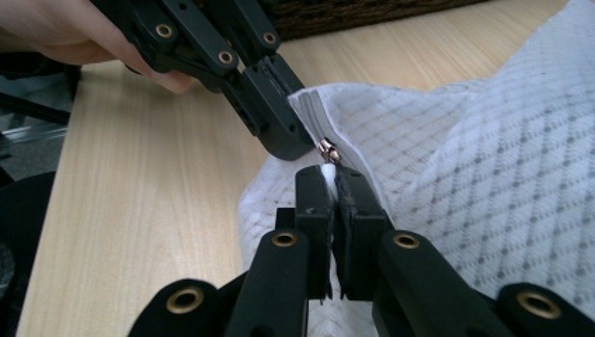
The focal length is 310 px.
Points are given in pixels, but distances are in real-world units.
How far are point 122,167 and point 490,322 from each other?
0.685 feet

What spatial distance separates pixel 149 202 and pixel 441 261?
16.6 centimetres

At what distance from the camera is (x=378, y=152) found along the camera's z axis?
11.2cm

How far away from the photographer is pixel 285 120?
0.394ft

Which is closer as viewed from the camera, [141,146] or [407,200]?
[407,200]

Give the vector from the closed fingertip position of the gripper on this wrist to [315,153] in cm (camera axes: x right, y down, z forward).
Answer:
(-0.2, -1.2, 0.2)

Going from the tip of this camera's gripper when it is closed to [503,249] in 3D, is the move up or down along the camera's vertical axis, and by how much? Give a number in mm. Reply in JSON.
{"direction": "down", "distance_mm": 19}

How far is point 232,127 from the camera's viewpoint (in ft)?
0.69

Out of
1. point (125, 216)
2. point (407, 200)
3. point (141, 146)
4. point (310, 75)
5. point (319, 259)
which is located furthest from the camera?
point (310, 75)

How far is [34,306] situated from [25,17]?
0.14m

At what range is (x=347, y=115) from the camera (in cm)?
11.4

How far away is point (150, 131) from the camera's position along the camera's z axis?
21.4cm

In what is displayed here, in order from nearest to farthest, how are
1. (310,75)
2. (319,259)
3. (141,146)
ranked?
1. (319,259)
2. (141,146)
3. (310,75)

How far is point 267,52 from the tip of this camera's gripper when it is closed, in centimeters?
6.1

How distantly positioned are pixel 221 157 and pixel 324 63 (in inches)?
4.47

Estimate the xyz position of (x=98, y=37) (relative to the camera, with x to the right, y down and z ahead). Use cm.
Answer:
(-9.1, -6.0, 13.9)

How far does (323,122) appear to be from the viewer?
10.2cm

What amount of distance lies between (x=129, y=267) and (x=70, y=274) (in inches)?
1.24

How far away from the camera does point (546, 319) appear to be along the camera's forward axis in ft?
0.16

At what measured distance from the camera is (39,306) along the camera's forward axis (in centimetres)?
15.0

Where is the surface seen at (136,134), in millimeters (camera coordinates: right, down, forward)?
(-113, -24, 214)

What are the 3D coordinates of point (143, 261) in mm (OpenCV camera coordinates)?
(-80, 49, 159)

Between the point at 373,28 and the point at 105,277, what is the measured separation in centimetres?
26.6

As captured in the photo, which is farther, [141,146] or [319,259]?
[141,146]

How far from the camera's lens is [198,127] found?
212mm

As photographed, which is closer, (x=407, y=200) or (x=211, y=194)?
(x=407, y=200)

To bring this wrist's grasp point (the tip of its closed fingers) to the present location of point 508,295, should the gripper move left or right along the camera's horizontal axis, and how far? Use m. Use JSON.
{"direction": "right", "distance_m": 0.029}
